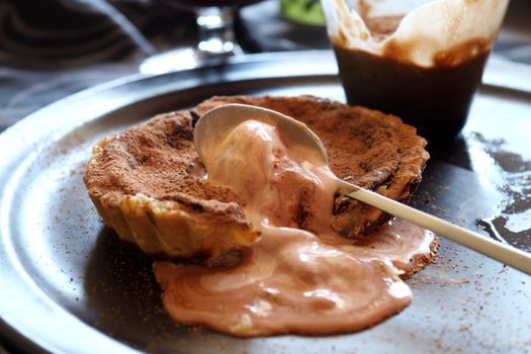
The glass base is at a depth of 58 centimeters.
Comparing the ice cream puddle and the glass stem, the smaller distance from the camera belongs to the ice cream puddle.
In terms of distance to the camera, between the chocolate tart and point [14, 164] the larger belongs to point [14, 164].
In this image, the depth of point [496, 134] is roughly 45 centimeters.
